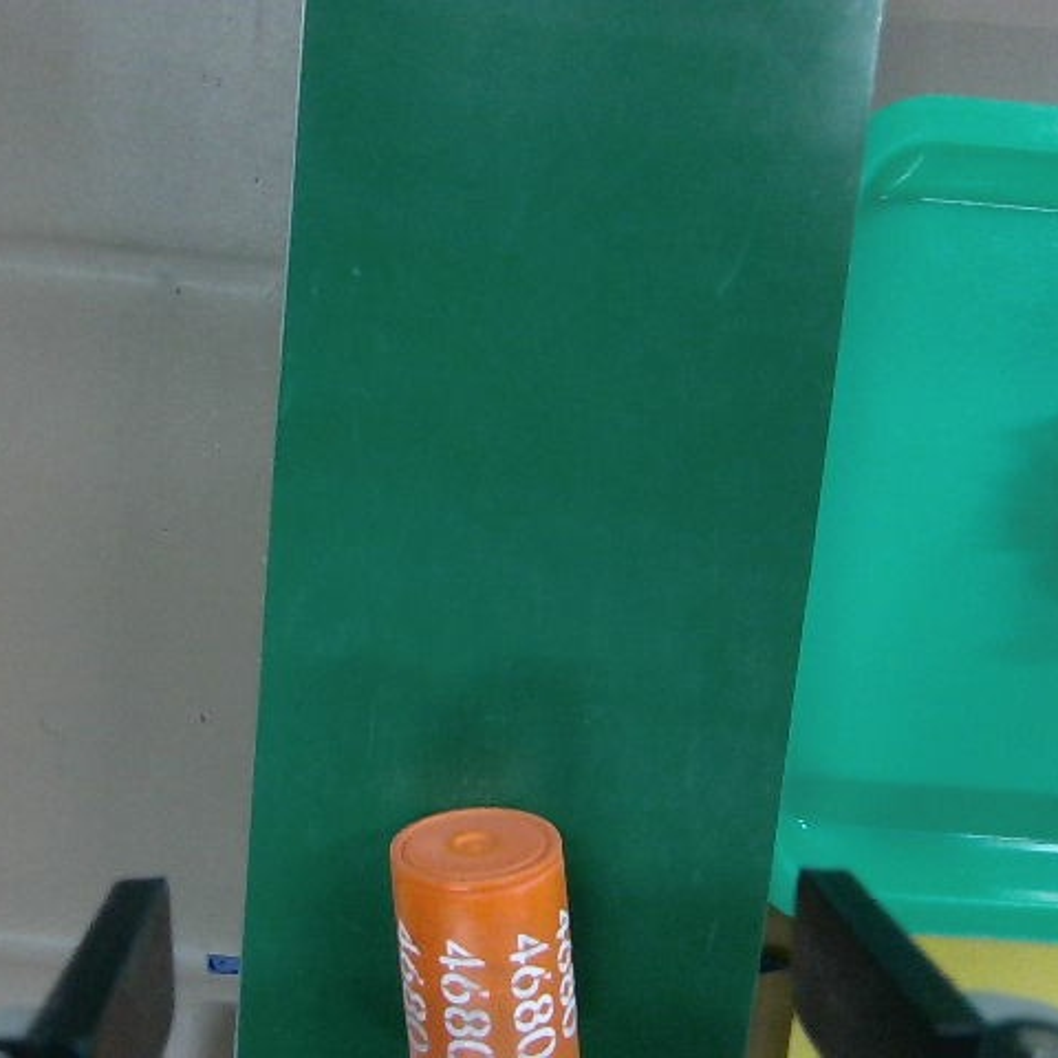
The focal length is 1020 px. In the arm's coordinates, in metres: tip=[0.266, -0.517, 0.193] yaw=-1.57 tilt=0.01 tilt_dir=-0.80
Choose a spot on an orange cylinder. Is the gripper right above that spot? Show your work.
Orange cylinder: pixel (477, 871)
Going straight down, the gripper lands at: (442, 704)
Error right in the picture ~ 0.006 m
Error up in the picture ~ -0.032 m
Picture right, in the arm's axes = (cos(yaw), sin(yaw)) = (cos(-1.57), sin(-1.57)) = (0.001, -1.000)
Picture up, in the arm's axes = (-sin(yaw), cos(yaw)) = (1.000, 0.001)
Move = error right * picture right + error up * picture up = 0.006 * (0.001, -1.000) + (-0.032) * (1.000, 0.001) = (-0.032, -0.006) m
Target = tip + move = (0.266, -0.517) + (-0.032, -0.006) = (0.234, -0.523) m
Distance to move = sqrt((-0.032)**2 + (-0.006)**2) = 0.033 m
Lined up (within 0.02 m)? 0.033 >= 0.02, so no
